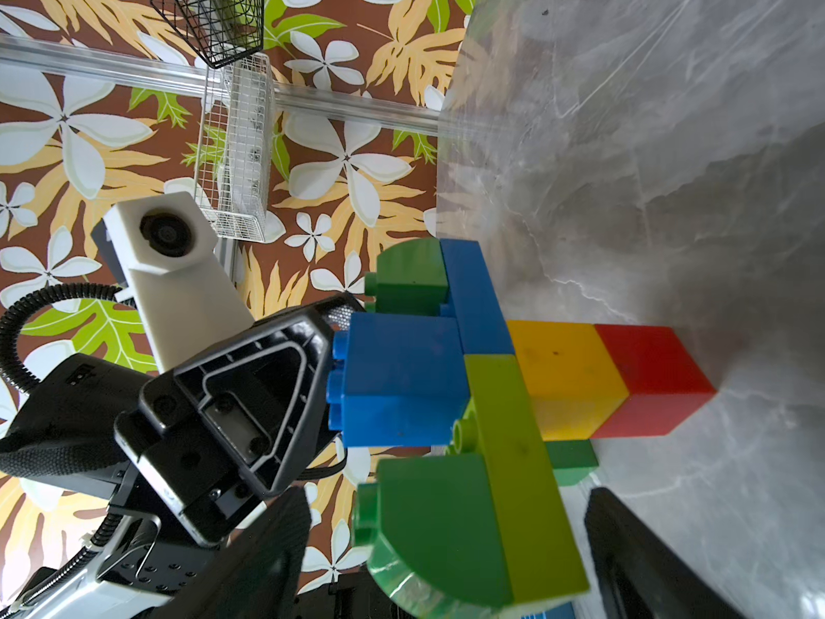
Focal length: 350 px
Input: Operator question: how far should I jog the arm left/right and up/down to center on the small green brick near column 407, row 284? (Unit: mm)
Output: 16 millimeters left and 34 millimeters up to line up with the small green brick near column 407, row 284.
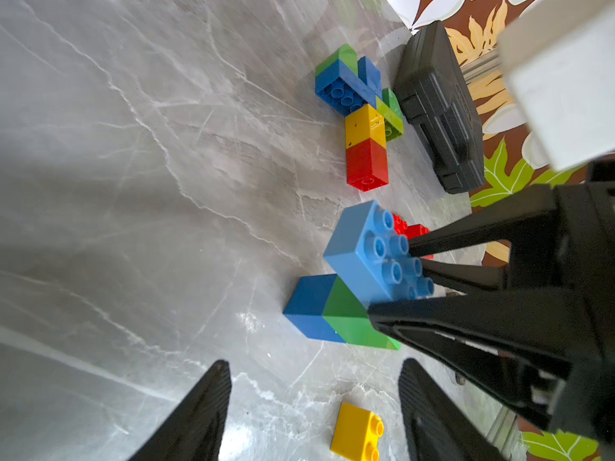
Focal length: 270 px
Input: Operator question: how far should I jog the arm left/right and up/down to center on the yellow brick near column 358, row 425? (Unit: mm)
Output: 33 millimeters right and 131 millimeters down to line up with the yellow brick near column 358, row 425.
